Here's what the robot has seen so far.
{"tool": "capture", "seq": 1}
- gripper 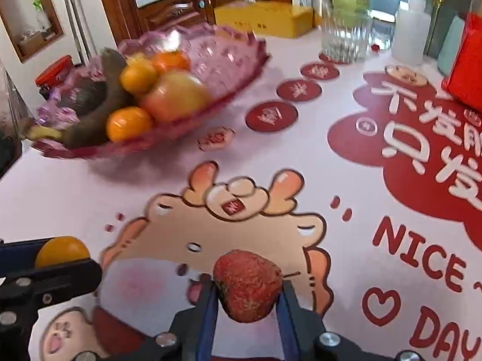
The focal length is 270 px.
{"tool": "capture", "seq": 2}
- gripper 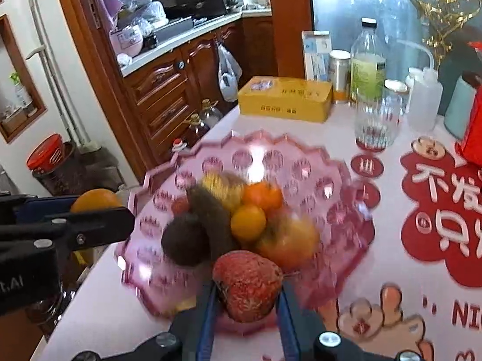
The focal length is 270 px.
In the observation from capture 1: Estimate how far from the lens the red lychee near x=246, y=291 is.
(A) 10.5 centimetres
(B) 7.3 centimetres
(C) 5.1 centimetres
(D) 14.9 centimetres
A
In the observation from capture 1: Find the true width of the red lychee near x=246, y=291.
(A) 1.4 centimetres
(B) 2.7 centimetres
B
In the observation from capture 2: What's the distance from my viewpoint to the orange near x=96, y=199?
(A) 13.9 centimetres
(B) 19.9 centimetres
A
